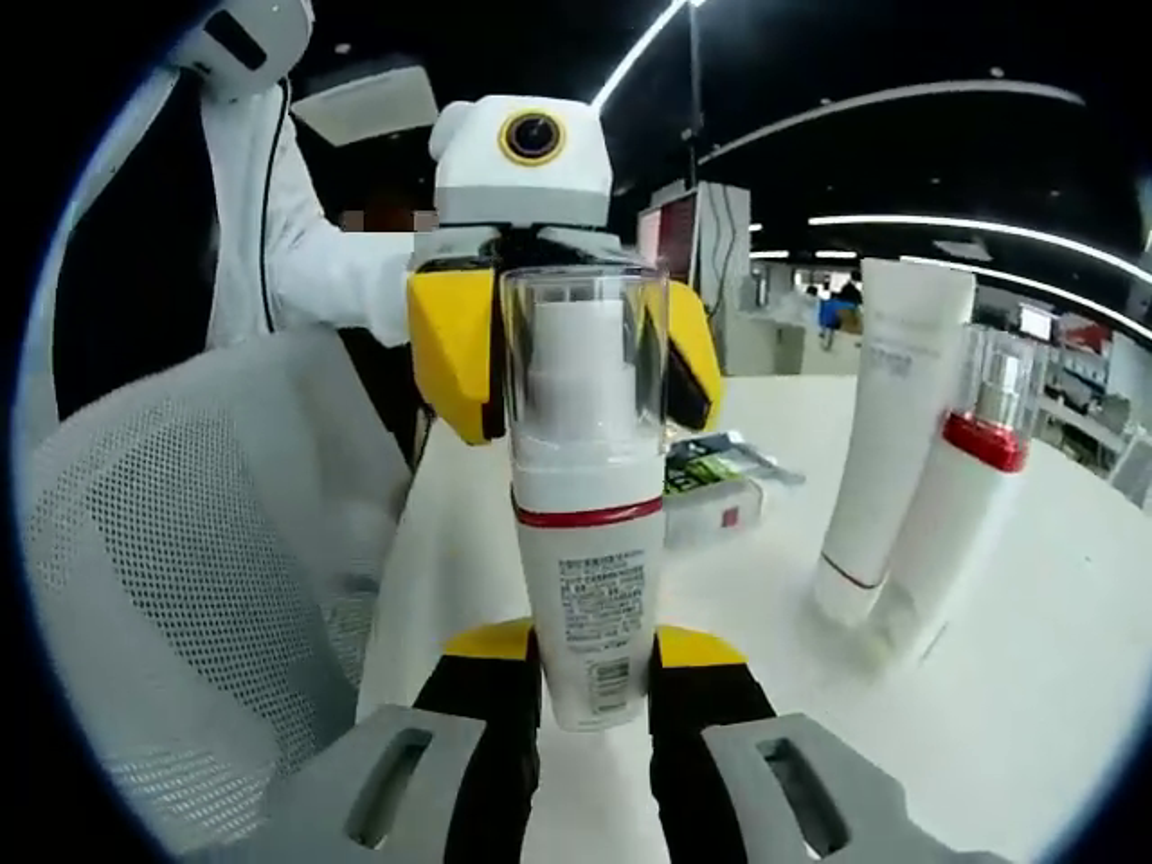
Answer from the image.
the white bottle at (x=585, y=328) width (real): 27mm.
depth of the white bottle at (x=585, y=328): 57mm.
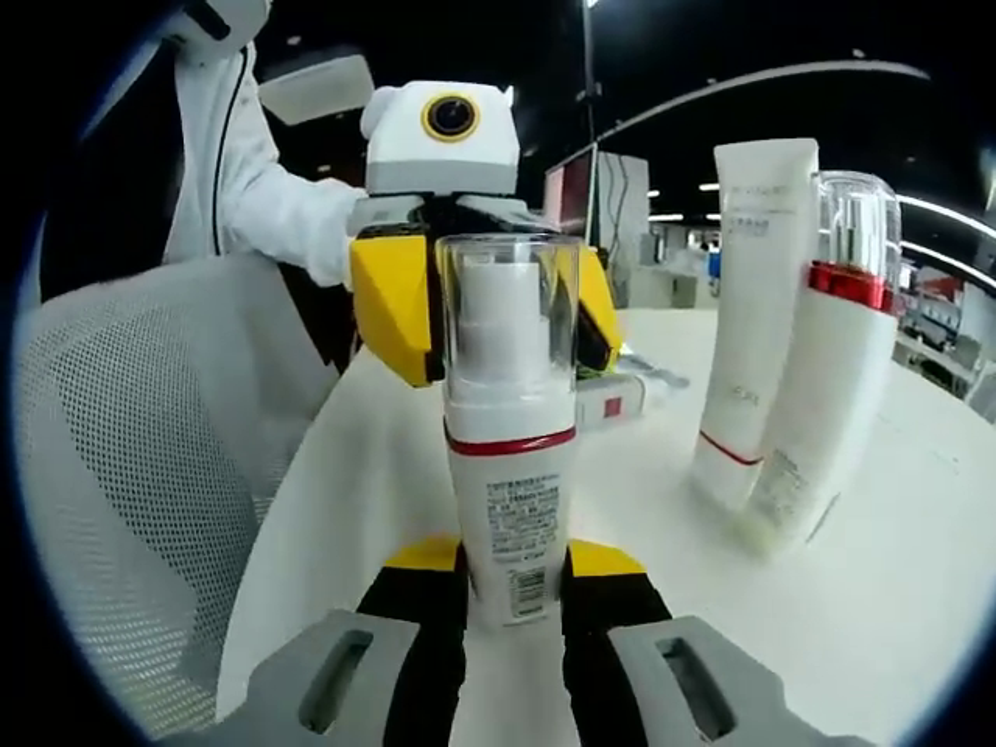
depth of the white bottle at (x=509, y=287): 58mm.
